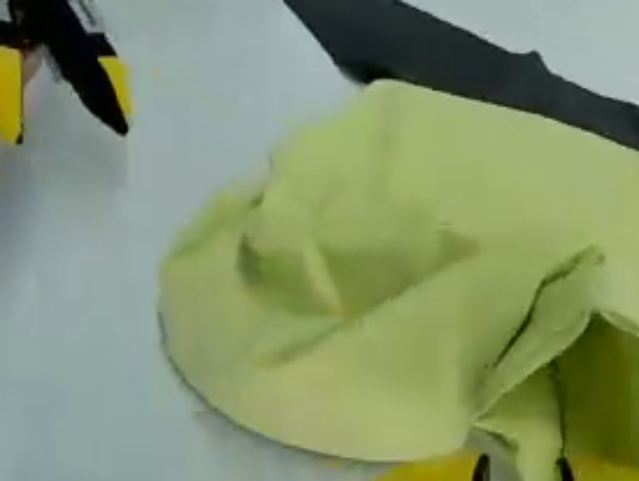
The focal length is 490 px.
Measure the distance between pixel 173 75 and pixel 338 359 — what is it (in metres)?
0.28

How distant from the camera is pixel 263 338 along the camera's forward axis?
17.5 centimetres

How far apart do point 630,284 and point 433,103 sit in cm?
16.6

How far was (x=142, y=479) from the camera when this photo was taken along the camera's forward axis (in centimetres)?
15.4

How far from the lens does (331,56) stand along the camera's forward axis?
36.4 centimetres

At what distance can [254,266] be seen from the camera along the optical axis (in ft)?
0.64

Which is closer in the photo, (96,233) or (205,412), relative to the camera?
(205,412)

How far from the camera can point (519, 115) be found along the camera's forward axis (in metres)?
0.29

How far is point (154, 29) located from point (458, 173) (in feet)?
1.18

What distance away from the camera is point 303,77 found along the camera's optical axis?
13.45 inches

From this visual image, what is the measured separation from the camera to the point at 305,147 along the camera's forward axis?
9.36 inches

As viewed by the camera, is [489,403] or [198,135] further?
[198,135]

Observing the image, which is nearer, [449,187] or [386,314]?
[386,314]

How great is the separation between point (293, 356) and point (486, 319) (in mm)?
69

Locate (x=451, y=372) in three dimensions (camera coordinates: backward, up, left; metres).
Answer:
(-0.158, -0.045, -0.043)

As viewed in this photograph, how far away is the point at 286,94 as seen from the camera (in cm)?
32.4

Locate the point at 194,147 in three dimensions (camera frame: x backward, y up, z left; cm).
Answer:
(-28.8, 5.3, 7.9)
